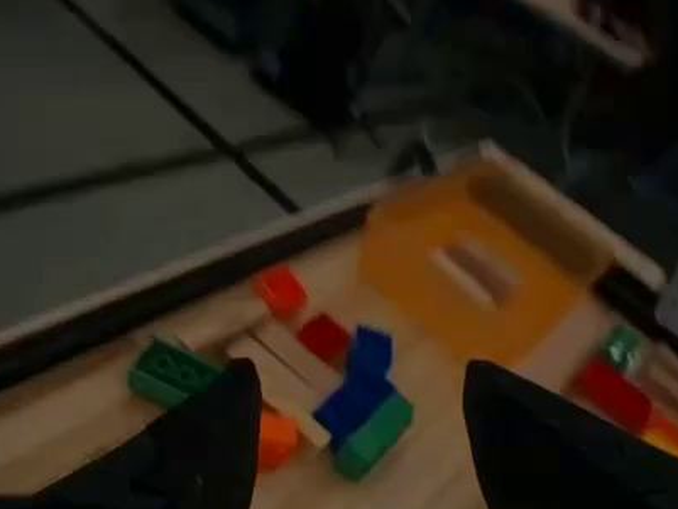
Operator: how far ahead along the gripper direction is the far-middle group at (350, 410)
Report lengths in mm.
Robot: It's 231 mm.
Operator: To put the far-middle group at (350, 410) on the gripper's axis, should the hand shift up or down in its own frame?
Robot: You'd move down.
